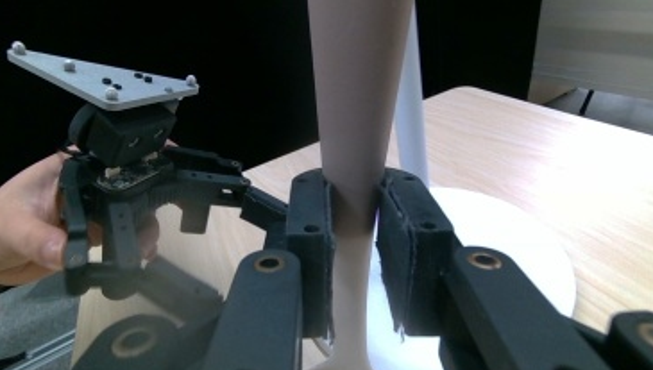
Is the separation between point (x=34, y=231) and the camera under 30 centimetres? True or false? true
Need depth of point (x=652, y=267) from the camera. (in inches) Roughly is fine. around 11 inches
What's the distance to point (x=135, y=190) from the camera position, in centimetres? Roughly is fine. around 22 centimetres
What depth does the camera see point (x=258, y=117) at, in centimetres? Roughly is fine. around 91 centimetres
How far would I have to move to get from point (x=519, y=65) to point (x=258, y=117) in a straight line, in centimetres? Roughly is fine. around 84 centimetres
